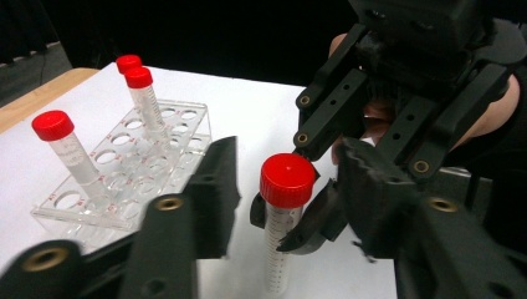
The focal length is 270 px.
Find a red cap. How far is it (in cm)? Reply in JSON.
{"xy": [287, 171], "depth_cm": 10.3}
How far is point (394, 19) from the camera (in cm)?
11.1
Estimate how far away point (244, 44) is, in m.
0.956
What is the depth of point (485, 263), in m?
0.048
